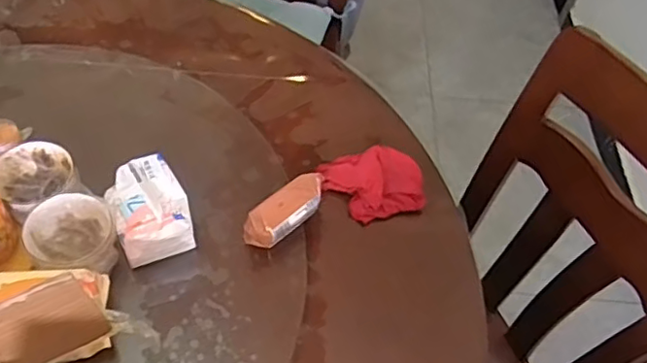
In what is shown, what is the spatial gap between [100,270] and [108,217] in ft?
0.243

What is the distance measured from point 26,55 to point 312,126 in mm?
532

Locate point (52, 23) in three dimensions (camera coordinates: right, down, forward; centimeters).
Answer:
(-51.4, -29.9, 111.0)

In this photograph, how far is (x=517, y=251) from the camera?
3.745 feet

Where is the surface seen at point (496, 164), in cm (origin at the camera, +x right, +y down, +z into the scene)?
(31.0, -3.0, 108.5)

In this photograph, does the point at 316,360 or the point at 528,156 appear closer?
the point at 316,360

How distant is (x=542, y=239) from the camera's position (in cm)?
107.7

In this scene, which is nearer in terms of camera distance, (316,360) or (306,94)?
(316,360)

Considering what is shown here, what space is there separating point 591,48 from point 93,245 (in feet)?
2.488

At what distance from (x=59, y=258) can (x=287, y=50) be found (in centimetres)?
61.8

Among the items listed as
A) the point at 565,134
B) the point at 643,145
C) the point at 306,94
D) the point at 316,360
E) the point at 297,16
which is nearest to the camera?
the point at 316,360

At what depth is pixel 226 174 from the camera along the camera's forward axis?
937mm

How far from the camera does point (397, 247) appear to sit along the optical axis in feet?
2.947

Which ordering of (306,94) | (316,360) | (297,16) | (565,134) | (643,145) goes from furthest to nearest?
(297,16)
(306,94)
(565,134)
(643,145)
(316,360)

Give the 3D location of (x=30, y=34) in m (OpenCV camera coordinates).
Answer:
(-0.545, -0.273, 1.085)

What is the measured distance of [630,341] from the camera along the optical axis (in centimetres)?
95.0

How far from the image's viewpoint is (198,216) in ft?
2.940

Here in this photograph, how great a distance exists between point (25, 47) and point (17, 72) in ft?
0.185

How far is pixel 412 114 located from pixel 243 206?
1.468 meters

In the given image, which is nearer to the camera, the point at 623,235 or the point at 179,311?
the point at 179,311

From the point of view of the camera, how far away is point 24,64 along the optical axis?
1037 mm

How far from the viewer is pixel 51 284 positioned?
534mm

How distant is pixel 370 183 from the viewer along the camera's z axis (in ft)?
2.966
